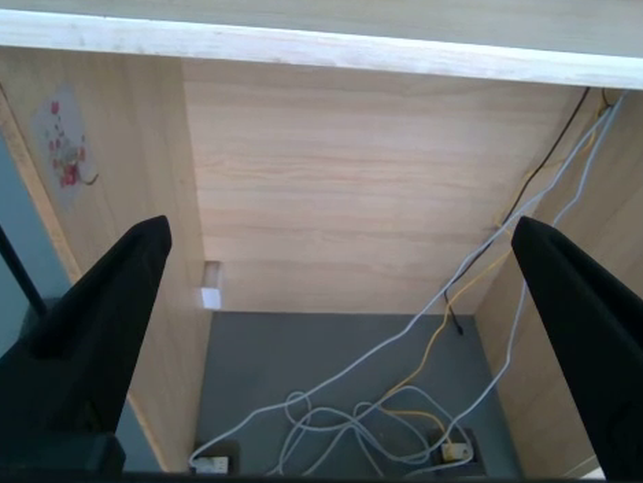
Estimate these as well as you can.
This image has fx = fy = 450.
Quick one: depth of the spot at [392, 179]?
roughly 94.0 centimeters
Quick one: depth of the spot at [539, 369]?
roughly 101.0 centimeters
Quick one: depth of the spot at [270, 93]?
roughly 79.0 centimeters
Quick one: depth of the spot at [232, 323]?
roughly 119.8 centimeters
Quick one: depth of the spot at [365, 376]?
roughly 114.8 centimeters
